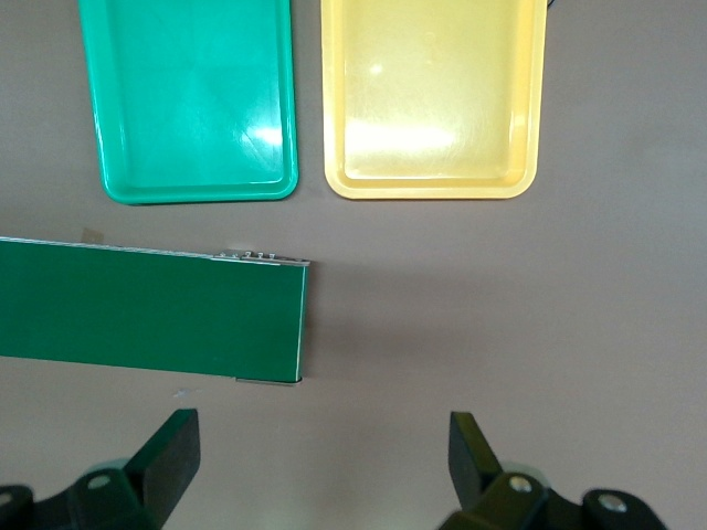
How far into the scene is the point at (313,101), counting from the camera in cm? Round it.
54 centimetres.
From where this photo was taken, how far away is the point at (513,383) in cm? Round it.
60 centimetres.
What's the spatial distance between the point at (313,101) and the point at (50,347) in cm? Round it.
45 centimetres.
